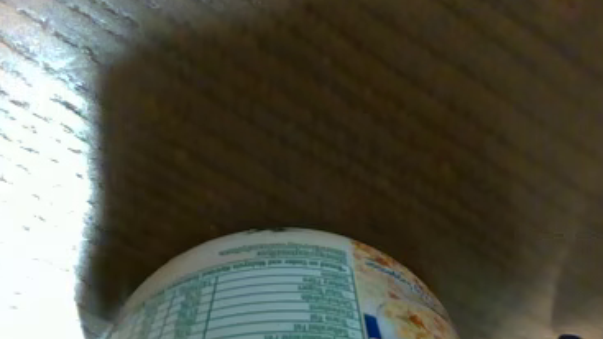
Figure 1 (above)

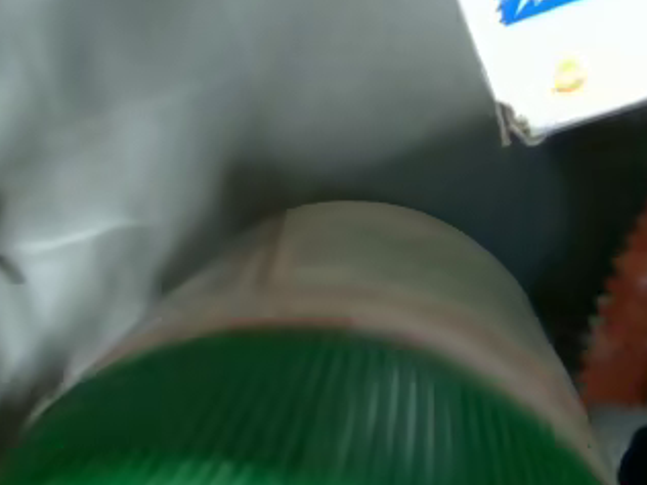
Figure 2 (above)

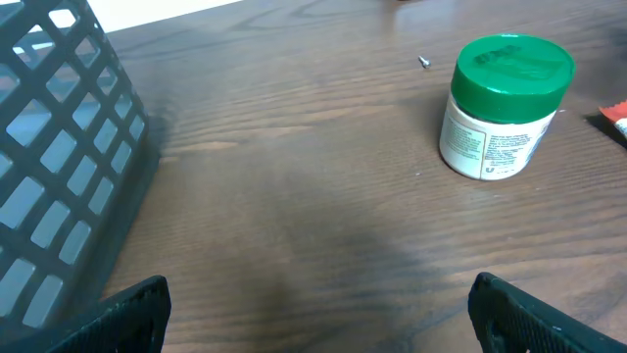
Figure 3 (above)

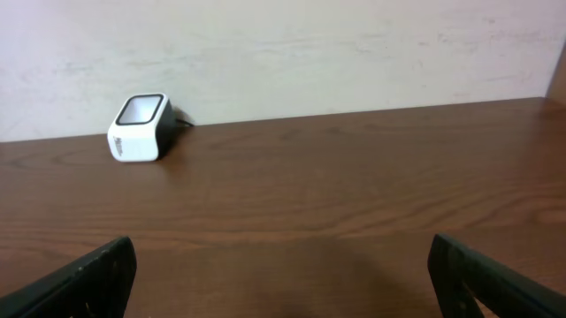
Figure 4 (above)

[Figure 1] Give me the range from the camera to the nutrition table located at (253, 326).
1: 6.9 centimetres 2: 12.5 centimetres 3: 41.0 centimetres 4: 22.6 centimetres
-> 1
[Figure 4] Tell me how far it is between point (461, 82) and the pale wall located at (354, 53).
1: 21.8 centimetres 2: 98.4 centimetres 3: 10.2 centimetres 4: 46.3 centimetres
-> 1
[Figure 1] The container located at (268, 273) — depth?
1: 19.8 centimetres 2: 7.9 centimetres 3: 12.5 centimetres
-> 2
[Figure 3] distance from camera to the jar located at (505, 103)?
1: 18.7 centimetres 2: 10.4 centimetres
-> 1
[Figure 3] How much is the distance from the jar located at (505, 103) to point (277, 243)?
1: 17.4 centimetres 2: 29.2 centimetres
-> 1
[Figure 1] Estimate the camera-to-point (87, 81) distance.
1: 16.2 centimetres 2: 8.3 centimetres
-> 2
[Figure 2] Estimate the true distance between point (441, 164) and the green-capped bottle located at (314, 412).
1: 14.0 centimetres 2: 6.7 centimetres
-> 2
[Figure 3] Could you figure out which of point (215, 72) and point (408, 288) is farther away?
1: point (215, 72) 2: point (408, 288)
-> 1
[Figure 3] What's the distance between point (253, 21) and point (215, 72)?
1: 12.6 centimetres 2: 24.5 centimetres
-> 1
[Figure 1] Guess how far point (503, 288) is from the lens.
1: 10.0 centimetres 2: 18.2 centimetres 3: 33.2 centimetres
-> 1
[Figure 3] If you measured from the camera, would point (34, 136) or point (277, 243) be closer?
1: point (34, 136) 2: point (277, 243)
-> 1
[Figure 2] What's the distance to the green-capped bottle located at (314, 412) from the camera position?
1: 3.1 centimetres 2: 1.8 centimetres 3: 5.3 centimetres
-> 3
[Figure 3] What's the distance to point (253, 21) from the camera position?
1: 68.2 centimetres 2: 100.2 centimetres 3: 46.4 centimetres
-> 3
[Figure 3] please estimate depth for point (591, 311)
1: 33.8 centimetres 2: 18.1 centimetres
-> 2
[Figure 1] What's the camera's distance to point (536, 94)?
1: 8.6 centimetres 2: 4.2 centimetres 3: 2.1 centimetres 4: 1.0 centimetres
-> 1
